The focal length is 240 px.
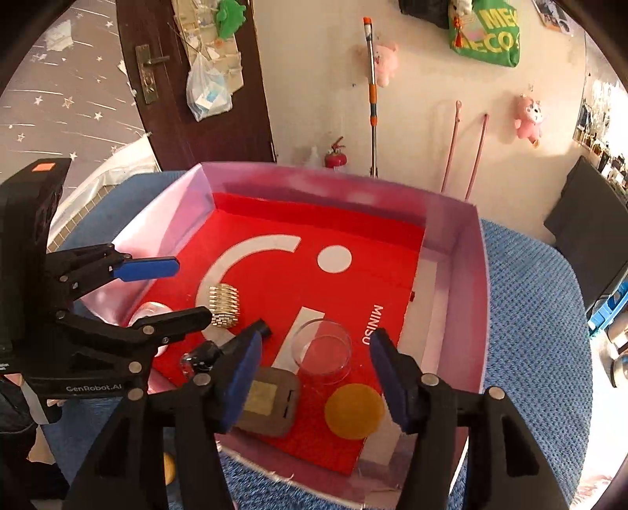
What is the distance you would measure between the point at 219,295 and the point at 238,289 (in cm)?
3.7

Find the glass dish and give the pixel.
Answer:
(322, 351)

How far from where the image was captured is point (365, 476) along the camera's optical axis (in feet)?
0.377

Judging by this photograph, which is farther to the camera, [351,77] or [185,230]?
[351,77]

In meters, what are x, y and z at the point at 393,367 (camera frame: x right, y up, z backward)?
(0.030, -0.037, -0.085)

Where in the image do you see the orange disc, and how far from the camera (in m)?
(354, 411), 0.131 m

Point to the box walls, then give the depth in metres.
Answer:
(463, 306), 0.151 metres

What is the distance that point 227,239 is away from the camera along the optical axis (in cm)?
26.3

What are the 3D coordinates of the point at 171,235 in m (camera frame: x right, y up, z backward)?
(-0.174, 0.045, -0.253)

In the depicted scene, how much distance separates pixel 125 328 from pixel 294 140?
1501 millimetres

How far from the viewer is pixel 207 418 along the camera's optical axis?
6.0cm

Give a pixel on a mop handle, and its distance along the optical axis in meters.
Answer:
[373, 98], 0.844 meters

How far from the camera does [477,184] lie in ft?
3.369

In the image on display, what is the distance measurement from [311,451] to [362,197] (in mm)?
213

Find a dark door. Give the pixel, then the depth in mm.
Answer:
(177, 98), 647 mm

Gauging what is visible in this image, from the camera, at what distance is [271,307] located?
205 millimetres

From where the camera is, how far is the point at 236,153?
1.126 metres

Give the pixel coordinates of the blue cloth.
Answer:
(530, 314)

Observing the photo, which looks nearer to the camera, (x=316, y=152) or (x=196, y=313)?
(x=196, y=313)

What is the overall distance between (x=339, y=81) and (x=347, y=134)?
319 millimetres

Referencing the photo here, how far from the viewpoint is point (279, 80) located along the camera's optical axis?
102.5 centimetres

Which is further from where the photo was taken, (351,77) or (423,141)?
(423,141)

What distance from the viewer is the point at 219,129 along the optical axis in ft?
3.102
